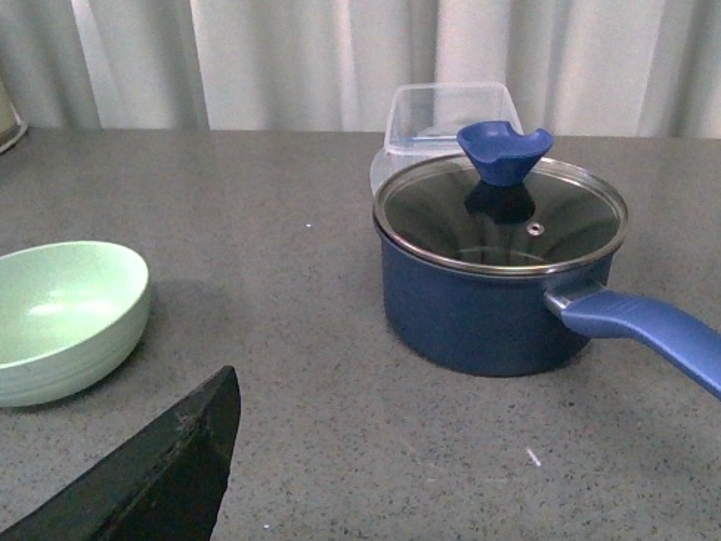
[request] Looking down from my wrist, is the green bowl at (42, 318) off to my left? Write 1 for yes and 0 for no. If it isn't there, say "can't see it".
[reply] 1
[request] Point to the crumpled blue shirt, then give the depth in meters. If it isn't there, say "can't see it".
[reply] can't see it
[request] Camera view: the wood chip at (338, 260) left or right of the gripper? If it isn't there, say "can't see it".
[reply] can't see it
